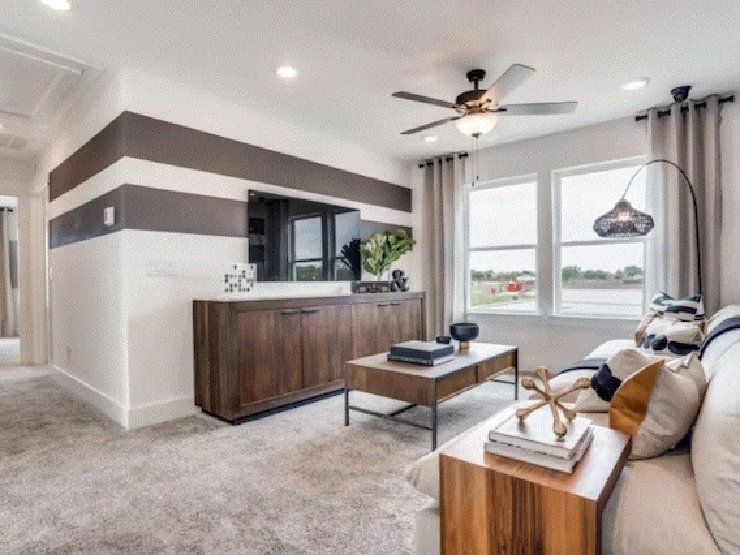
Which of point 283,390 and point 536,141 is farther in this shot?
point 536,141

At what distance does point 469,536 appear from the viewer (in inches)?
43.3

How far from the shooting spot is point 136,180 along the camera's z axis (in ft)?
10.2

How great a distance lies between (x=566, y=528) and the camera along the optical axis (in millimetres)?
957

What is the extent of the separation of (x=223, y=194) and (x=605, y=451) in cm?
335

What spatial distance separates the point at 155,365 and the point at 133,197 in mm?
1286

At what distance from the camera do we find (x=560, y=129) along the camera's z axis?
456cm

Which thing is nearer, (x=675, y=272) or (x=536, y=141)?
(x=675, y=272)

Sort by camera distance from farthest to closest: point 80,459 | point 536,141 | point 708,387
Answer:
1. point 536,141
2. point 80,459
3. point 708,387

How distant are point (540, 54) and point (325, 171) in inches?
92.5

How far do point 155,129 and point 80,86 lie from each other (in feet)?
2.78

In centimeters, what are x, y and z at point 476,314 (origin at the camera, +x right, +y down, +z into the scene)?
(130, 46, 523)

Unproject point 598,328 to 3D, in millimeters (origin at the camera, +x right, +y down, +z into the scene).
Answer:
(2336, 527, 4393)

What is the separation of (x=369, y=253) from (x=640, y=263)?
2786 mm

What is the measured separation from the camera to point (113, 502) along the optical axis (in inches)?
80.0

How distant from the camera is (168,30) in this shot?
2.62m

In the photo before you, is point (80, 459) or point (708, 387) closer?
point (708, 387)

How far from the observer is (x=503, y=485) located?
105 centimetres

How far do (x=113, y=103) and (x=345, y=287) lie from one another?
2.77 m

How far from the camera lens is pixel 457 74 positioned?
3.29 m

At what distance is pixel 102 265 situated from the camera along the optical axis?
11.1ft

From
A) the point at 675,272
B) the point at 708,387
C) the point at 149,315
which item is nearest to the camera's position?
the point at 708,387

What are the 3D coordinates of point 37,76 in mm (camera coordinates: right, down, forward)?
(-2566, -1551, 3179)
